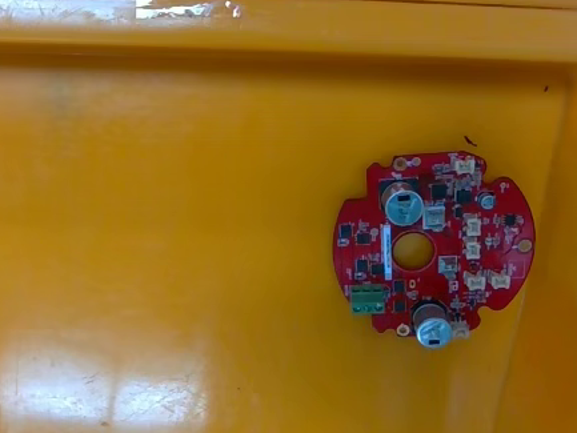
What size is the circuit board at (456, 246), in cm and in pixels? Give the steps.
Physical size ≈ 9.1 cm
Endpoints: (333, 258), (534, 240)
Size in the image = √((534 − 333)² + (258 − 240)²) = 202 px
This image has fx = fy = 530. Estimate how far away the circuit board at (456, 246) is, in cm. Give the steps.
Depth = focal length × physical size / size in the image = 530 × 9.1 / 202 = 23.9 cm
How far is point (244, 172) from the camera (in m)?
0.237
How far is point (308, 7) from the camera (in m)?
0.155
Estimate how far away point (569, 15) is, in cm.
15.8
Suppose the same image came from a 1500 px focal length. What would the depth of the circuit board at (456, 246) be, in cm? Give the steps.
Depth = focal length × physical size / size in the image = 1500 × 9.1 / 202 = 67.6 cm
